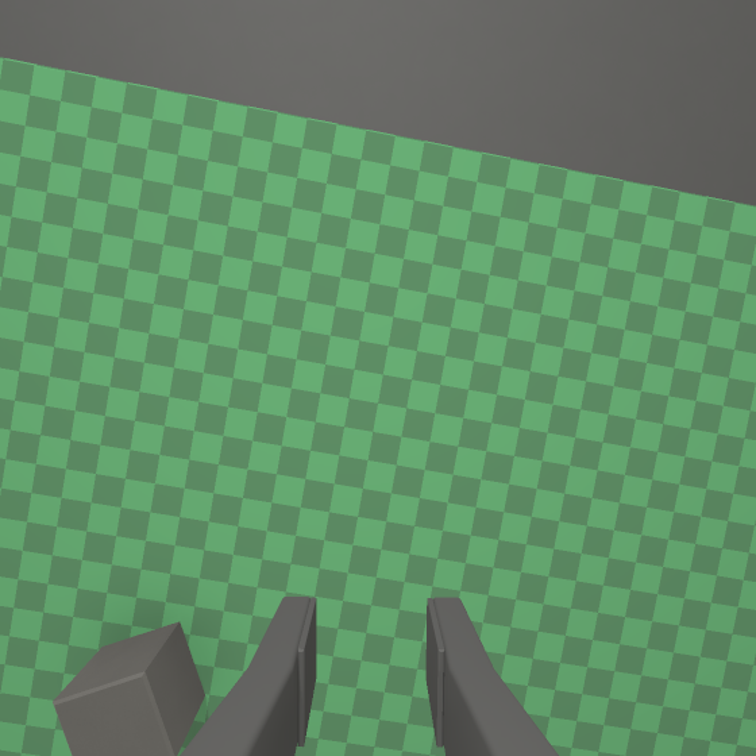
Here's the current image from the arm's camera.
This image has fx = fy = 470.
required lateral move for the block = Left
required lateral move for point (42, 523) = Left
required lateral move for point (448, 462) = Right
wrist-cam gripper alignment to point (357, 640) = Left 0.3 in, then down 2.8 in
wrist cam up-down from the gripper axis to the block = Down 2.7 in
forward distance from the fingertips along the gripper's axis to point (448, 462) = 4.6 in
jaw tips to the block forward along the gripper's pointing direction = 2.8 in
